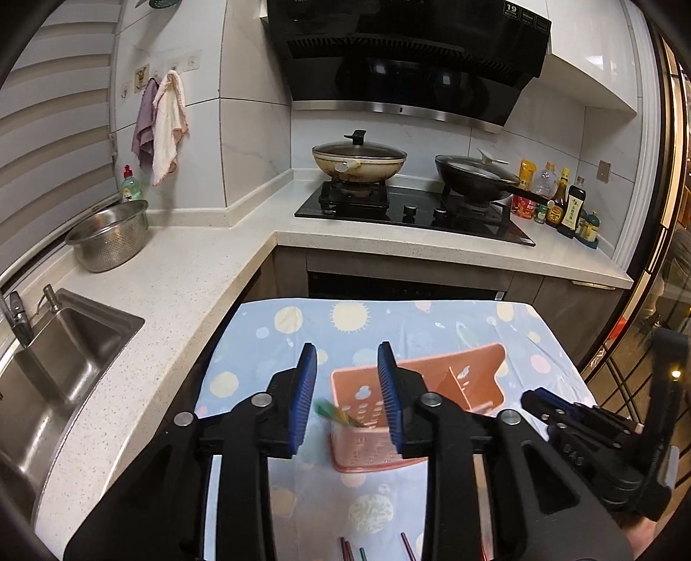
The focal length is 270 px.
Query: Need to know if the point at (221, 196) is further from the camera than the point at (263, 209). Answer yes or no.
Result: No.
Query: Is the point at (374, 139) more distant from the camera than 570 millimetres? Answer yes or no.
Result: Yes.
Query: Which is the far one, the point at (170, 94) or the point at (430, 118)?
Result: The point at (430, 118).
